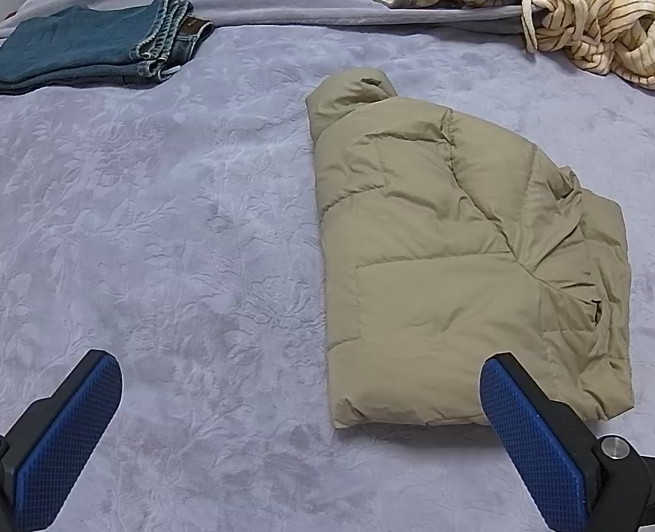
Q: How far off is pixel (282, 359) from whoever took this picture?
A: Roughly 0.390 metres from the viewpoint.
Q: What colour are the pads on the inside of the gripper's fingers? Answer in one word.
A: Blue
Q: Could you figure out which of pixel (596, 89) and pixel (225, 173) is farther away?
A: I think pixel (596, 89).
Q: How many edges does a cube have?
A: A cube has twelve edges.
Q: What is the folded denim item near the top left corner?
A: It looks like a folded pair of jeans.
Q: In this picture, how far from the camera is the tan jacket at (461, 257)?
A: 0.329 metres or so.
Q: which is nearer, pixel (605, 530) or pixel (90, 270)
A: Closer: pixel (605, 530)
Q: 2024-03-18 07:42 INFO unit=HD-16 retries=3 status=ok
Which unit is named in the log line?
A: The unit named in the log line is HD-16.
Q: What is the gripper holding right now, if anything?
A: Nothing, it's open and empty.
